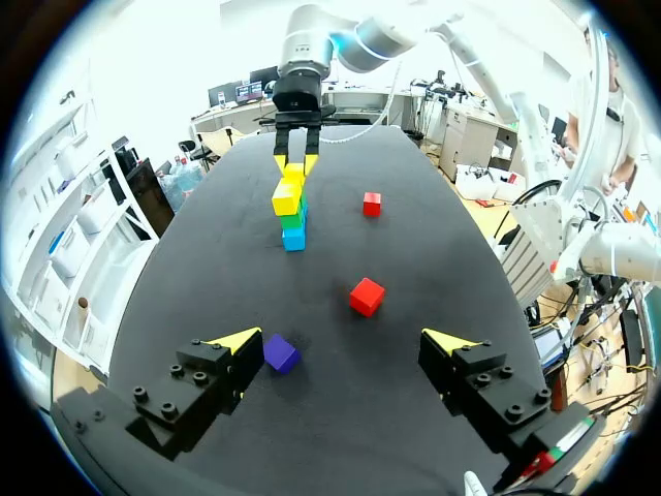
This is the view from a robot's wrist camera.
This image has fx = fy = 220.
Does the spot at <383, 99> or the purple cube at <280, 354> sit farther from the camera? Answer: The farther one is the spot at <383, 99>.
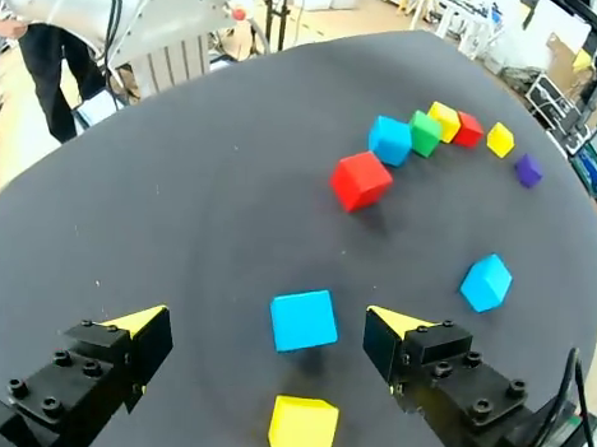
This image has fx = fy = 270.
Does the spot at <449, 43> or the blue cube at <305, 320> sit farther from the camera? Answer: The farther one is the spot at <449, 43>.
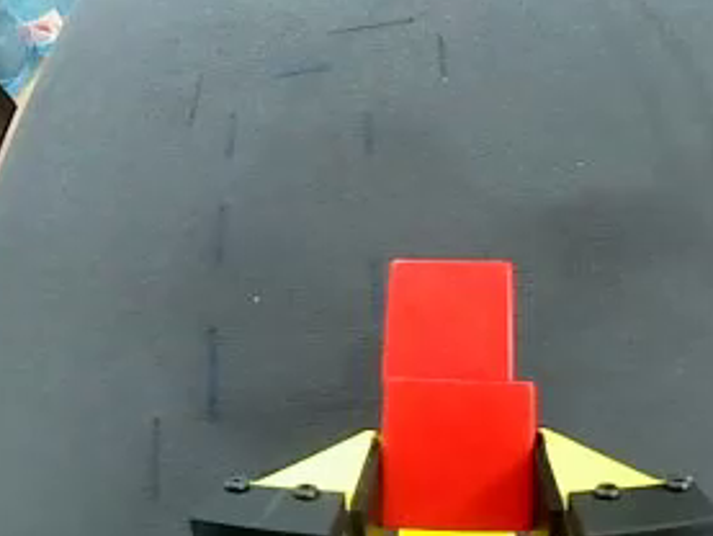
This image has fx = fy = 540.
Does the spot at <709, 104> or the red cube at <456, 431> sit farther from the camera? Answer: The farther one is the spot at <709, 104>.
